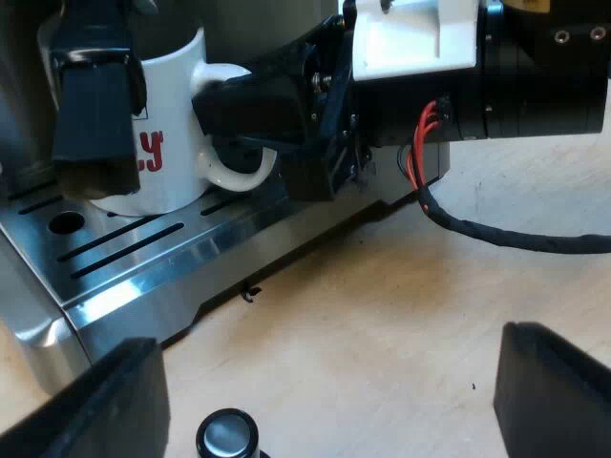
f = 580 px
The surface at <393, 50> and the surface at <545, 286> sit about 225 mm from each other.
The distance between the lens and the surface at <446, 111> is 242 mm.
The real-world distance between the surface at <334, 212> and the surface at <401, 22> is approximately 157 mm.
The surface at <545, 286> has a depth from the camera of 393 mm.
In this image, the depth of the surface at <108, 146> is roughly 152 mm.
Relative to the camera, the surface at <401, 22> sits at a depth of 241 mm.
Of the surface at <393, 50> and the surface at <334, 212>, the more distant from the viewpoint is the surface at <334, 212>.
